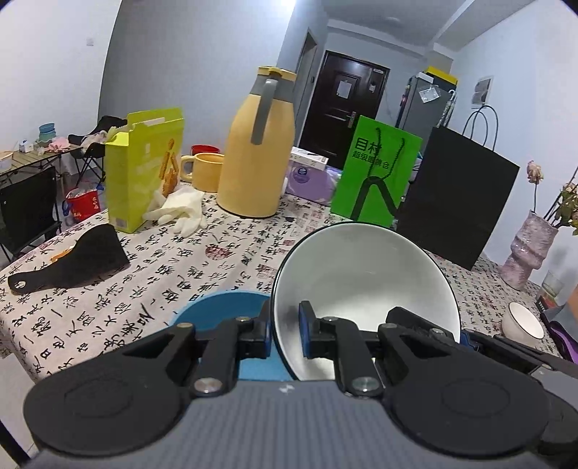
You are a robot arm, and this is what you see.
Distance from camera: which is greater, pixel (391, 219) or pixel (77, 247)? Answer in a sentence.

Depth comparison of pixel (391, 219) and pixel (77, 247): the farther is pixel (391, 219).

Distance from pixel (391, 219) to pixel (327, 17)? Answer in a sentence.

Pixel (391, 219) lies at a distance from pixel (327, 17) of about 4585 mm.

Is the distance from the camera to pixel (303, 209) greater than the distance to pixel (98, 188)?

Nope

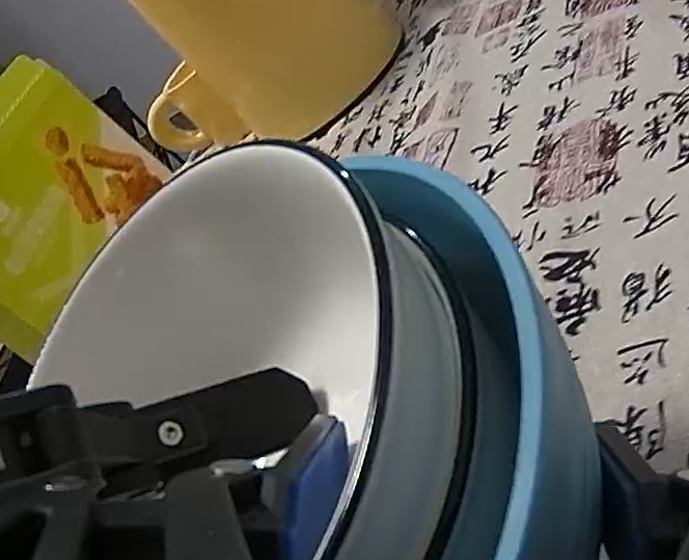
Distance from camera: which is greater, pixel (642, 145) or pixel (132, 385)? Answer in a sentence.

Depth comparison of pixel (642, 145) and pixel (132, 385): the farther is pixel (642, 145).

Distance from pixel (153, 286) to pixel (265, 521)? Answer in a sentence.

Pixel (153, 286) lies at a distance from pixel (265, 521) of about 91 mm.

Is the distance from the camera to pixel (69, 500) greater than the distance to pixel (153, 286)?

Nope

